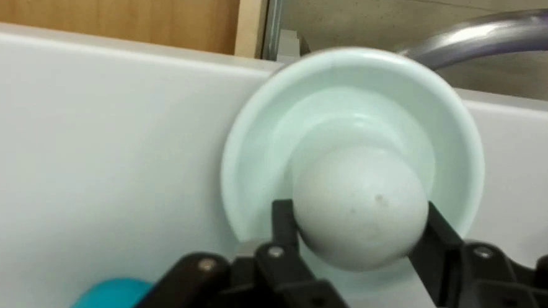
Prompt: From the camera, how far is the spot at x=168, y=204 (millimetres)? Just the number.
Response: 222

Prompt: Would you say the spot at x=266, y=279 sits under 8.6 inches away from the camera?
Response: yes

